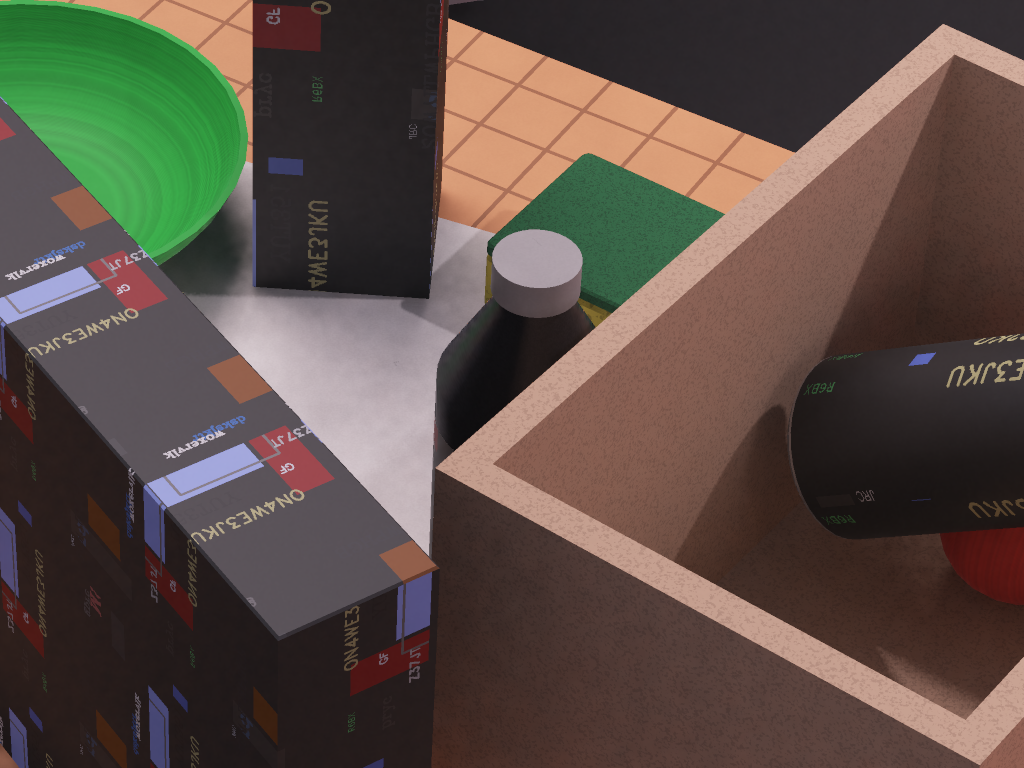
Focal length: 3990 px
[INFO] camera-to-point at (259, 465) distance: 1.19 m
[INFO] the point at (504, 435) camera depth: 1.26 m
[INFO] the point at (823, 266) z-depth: 1.40 m
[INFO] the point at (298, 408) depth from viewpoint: 1.52 m
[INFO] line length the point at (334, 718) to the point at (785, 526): 0.34 m
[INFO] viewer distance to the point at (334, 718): 1.17 m
